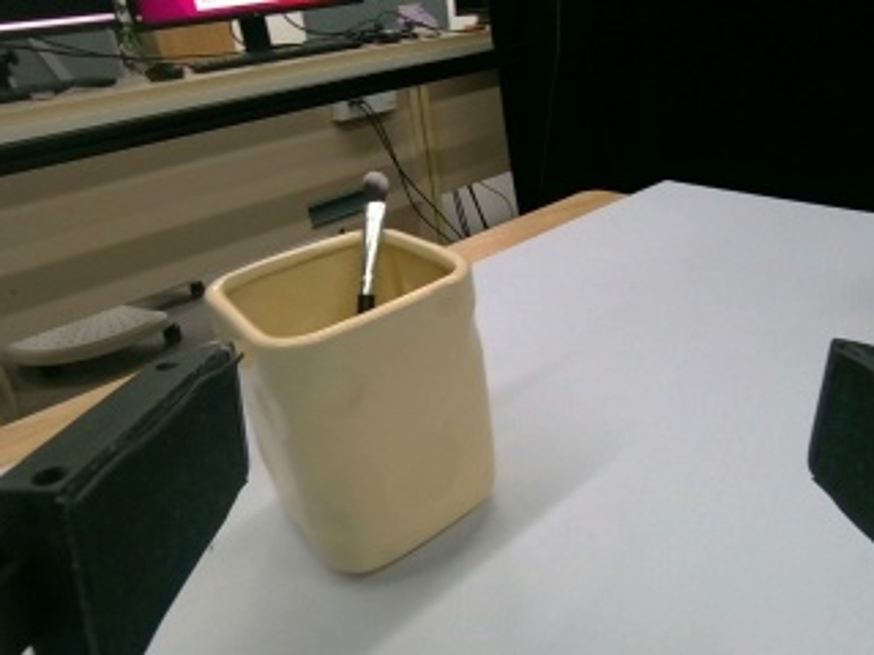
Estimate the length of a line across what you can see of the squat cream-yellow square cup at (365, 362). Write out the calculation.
Real span ≈ 12.8 cm
Edges: (323, 242), (427, 539)
Span in pixels = sqrt((427 - 323)^2 + (539 - 242)^2) = 315 px
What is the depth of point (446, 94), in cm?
163.1
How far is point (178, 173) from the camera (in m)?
1.281
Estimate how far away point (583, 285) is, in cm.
43.5
